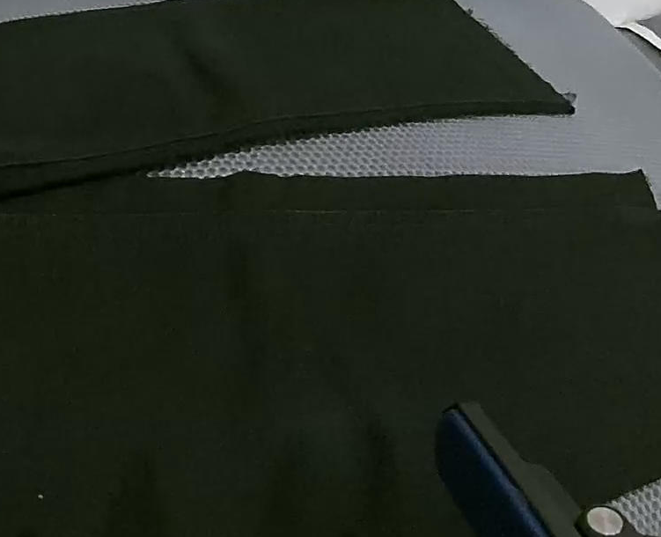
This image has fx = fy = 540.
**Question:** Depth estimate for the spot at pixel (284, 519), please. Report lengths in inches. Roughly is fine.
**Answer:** Measured from the camera, the spot at pixel (284, 519) is 7in away.

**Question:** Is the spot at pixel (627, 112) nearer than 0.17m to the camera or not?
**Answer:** no

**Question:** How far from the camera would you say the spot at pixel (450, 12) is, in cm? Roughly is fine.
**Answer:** Along the camera's viewing axis, the spot at pixel (450, 12) is 45cm out.

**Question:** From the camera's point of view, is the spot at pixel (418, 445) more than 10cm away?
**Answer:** yes

